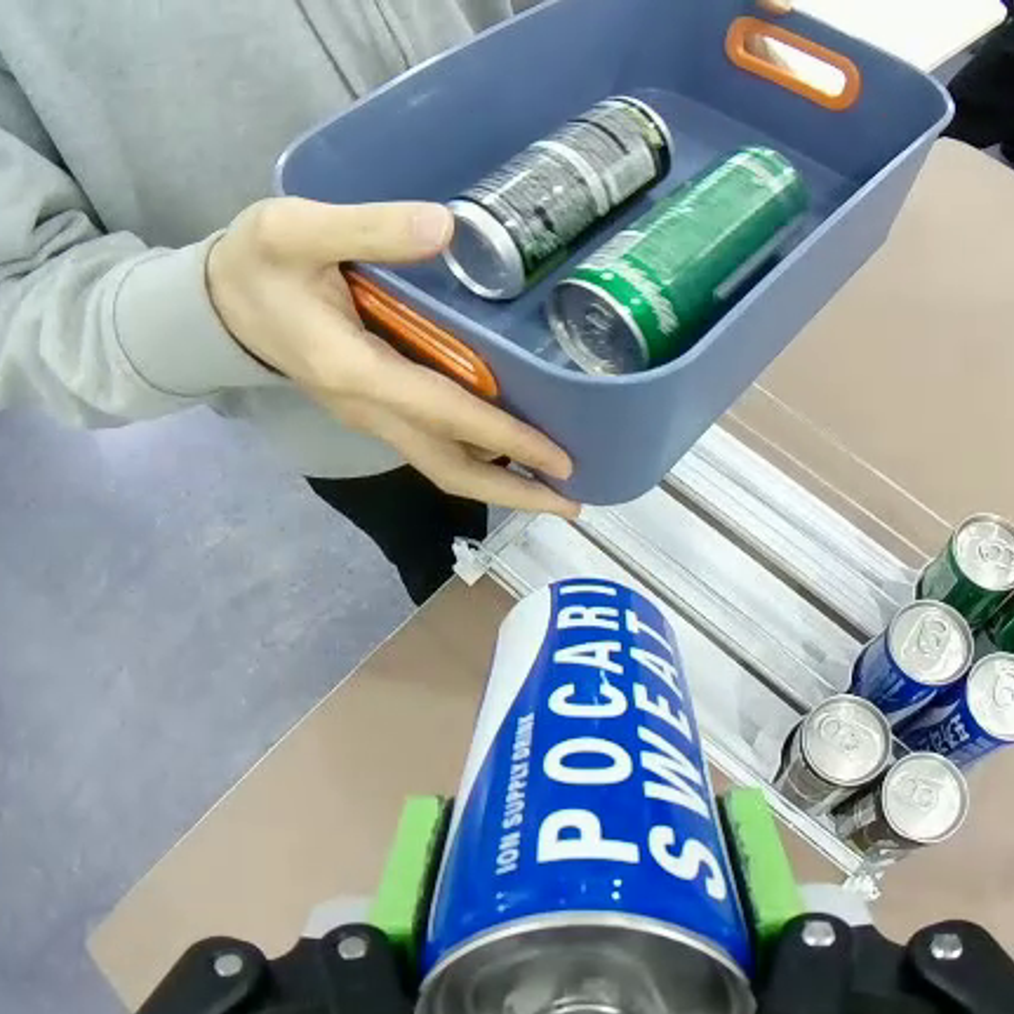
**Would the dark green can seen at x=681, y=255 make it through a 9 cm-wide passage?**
Yep.

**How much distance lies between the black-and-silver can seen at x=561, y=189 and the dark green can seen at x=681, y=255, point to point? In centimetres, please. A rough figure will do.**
~7 cm.

